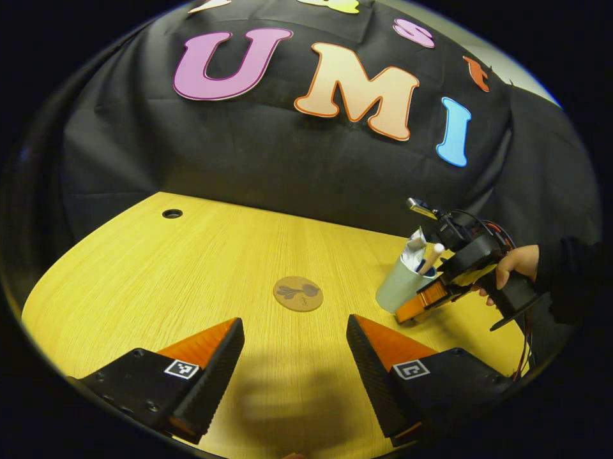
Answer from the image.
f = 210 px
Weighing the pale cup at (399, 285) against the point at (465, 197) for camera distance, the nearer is the pale cup at (399, 285).
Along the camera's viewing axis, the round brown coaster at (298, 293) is 12.9 inches out.
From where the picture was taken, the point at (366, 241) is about 24.1 inches away.
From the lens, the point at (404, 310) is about 11.8 inches away.
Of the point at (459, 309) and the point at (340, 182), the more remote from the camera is the point at (340, 182).
